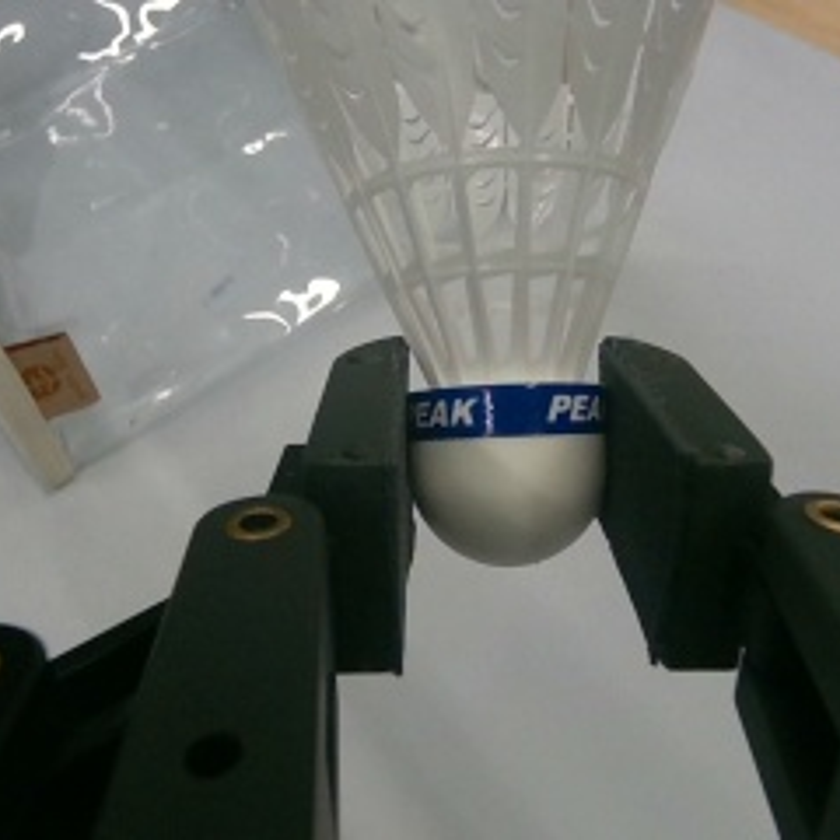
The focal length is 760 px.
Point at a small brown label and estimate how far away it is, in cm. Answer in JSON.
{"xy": [47, 358], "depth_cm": 22.2}
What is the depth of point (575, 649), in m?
0.220
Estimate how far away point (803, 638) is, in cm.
6.5
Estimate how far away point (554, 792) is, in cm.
20.3
